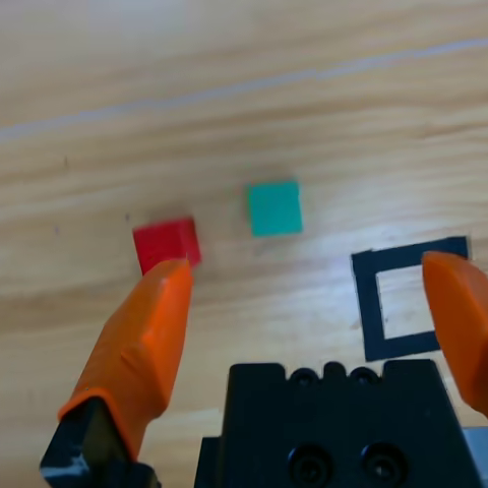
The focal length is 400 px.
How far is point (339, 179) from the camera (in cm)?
34.1
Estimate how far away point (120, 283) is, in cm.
36.3
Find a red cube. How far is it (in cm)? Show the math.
Position in the image: (166, 244)
Edges: (136, 252), (197, 240)
Size in the image = √((197 - 136)² + (252 - 240)²) = 62 px
True size ≈ 5.1 cm
Depth = focal length × true size / size in the image = 400 × 5.1 / 62 = 32.9 cm
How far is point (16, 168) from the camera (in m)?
0.35
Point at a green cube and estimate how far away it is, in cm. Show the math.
Position in the image: (275, 207)
Edges: (272, 181), (276, 235)
Size in the image = √((276 - 272)² + (235 - 181)²) = 54 px
True size ≈ 4.1 cm
Depth = focal length × true size / size in the image = 400 × 4.1 / 54 = 30.4 cm
